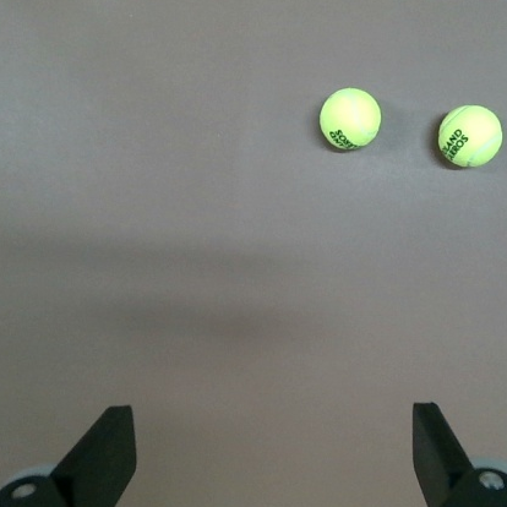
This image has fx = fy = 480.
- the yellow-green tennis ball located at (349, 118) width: 6.6cm.
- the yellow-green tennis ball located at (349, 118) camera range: 51.2cm.
